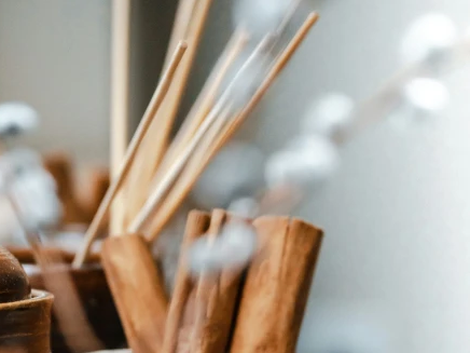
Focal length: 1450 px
Depth to the cinnamon stick located at [181, 300], please. [centimeters]

44.9 cm

How far apart are the bundle of cinnamon sticks located at [216, 298] and the cinnamon stick located at [181, 300] in real space, point to point? [centimeters]

1.1 cm

Let me know the depth of the brown clay pot located at [109, 339]. [centimeters]

48.5 cm

